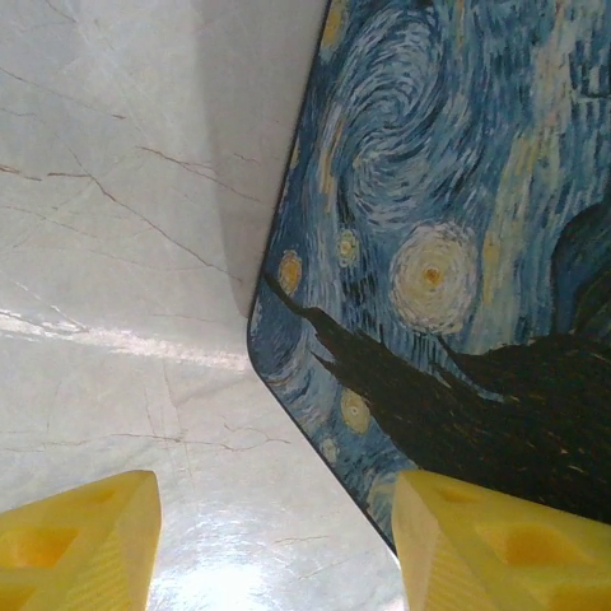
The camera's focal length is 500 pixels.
Projected onto the approach axis, the distance from the fingertips to the Starry Night box @ (x=484, y=253) comes to 0.018m.
Centering the claw on the Starry Night box @ (x=484, y=253) means moving it 0.038m to the right and 0.041m up.
